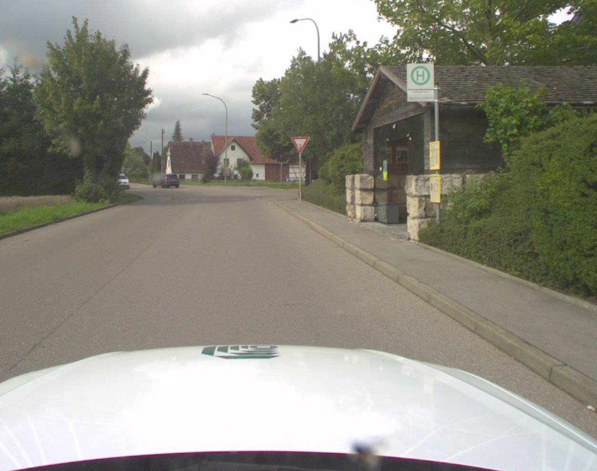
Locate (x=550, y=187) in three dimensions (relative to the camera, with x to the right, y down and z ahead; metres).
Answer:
(2.56, -0.53, 5.21)

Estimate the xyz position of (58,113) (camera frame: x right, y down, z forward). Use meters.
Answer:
(-12.51, -6.16, 22.03)

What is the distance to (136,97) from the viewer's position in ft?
78.4

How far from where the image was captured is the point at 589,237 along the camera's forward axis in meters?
4.81

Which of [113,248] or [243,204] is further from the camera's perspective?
[243,204]

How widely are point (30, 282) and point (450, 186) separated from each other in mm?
7317

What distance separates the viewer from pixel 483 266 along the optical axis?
6873mm

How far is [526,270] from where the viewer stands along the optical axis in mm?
5944

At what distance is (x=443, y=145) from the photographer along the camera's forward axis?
9.28 m

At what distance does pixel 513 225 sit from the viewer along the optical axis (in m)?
6.56

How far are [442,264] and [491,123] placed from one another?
3.25 meters

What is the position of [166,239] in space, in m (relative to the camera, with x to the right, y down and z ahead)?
(-3.18, 0.10, 10.83)

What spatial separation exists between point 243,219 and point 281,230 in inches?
141

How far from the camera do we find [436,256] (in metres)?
7.88

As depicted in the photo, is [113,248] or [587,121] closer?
[587,121]

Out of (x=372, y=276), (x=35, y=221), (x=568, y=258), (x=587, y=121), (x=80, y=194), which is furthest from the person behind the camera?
(x=80, y=194)

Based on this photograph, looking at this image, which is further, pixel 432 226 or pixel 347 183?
pixel 347 183

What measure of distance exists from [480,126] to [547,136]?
13.9ft

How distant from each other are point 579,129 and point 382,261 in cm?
332

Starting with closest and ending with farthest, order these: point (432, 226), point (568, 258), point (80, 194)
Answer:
1. point (568, 258)
2. point (432, 226)
3. point (80, 194)

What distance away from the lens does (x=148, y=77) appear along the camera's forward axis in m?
24.4

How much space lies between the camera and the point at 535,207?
17.9 ft

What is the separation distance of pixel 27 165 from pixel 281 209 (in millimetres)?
16455
